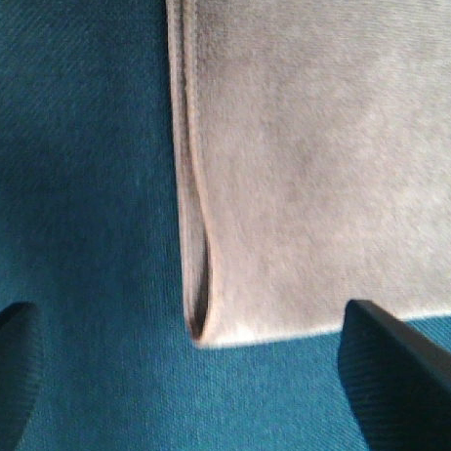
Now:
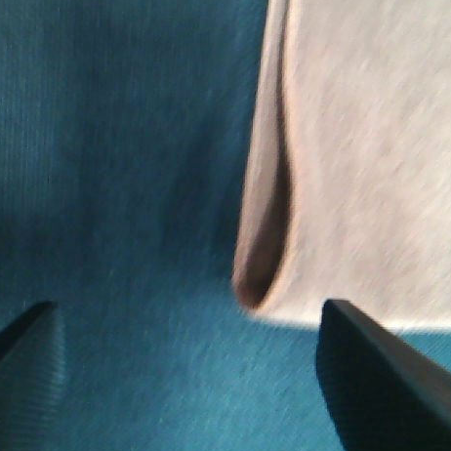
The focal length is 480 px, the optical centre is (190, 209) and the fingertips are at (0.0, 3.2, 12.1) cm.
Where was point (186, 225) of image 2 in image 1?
[139, 280]
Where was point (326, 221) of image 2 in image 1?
[247, 263]
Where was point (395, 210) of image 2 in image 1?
[310, 242]
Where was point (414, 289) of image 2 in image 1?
[335, 299]
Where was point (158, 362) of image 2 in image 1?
[137, 383]
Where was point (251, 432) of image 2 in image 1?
[222, 422]
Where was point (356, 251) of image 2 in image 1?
[279, 280]
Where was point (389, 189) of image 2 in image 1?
[301, 227]
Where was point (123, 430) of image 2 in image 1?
[119, 435]
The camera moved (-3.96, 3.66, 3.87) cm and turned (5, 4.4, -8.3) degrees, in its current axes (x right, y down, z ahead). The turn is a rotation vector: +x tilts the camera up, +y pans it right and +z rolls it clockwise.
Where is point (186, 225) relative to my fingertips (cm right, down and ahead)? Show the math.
Same point in image 1: (139, 280)
Lens distortion: small
With the camera's turn undone = (139, 280) rotated by (-5, -4.4, 8.3) degrees = (87, 313)
Shift in x = 87 - 186 = -99 px
Pixels from centre = 87 - 190 = -103 px
Depth = (focal length * move right - pixels from centre * move ahead) / shift = (480 * (-3.96) - (-103) * 3.87) / (-99) = (-1900.8 - (-398.61)) / (-99) = -1502.19 / (-99) = 15.2 cm
Right of the camera = (x - centre x) * depth / focal length = (186 - 190) * 15.2 / 480 = -0.1 cm
Down from the camera = (y - centre y) * depth / focal length = (225 - 209) * 15.2 / 480 = 0.5 cm
Offset = (right, down, depth) - fingertips = (-0.1, 0.5, 15.2) - (0.0, 3.2, 12.1) = (-0.1, -2.7, 3.1) cm
Between the fingers? no
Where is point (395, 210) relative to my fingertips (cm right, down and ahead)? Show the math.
Same point in image 1: (310, 242)
Lens distortion: small
With the camera's turn undone = (310, 242) rotated by (-5, -4.4, 8.3) degrees = (264, 298)
Shift in x = 264 - 395 = -131 px
Pixels from centre = 264 - 190 = 74 px
Depth = (focal length * move right - pixels from centre * move ahead) / shift = (480 * (-3.96) - 74 * 3.87) / (-131) = (-1900.8 - 286.38) / (-131) = -2187.18 / (-131) = 16.7 cm
Right of the camera = (x - centre x) * depth / focal length = (395 - 190) * 16.7 / 480 = 7.1 cm
Down from the camera = (y - centre y) * depth / focal length = (210 - 209) * 16.7 / 480 = 0.0 cm
Offset = (right, down, depth) - fingertips = (7.1, 0.0, 16.7) - (0.0, 3.2, 12.1) = (7.1, -3.2, 4.6) cm
Between the fingers? no
